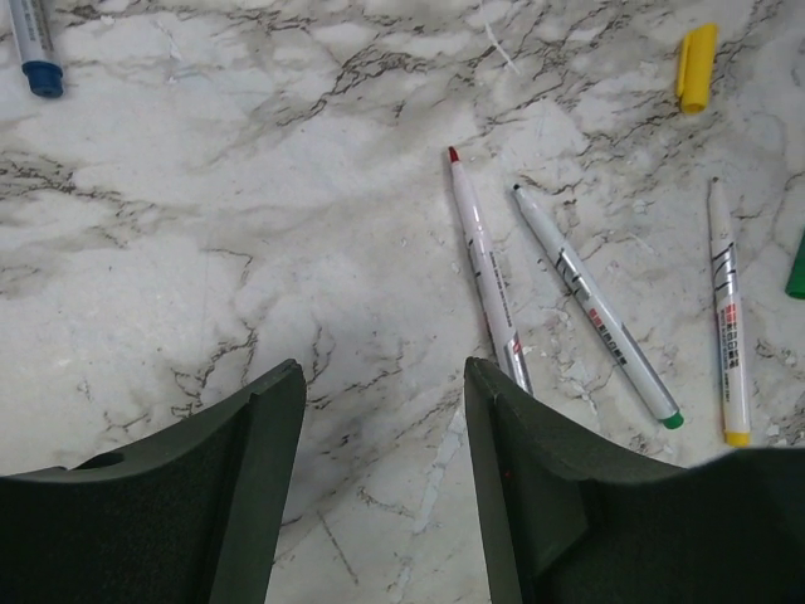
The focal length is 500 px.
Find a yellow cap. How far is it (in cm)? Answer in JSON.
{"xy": [697, 57], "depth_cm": 23.4}
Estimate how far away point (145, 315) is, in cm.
16.6
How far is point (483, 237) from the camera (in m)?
0.20
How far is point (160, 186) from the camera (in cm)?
17.0
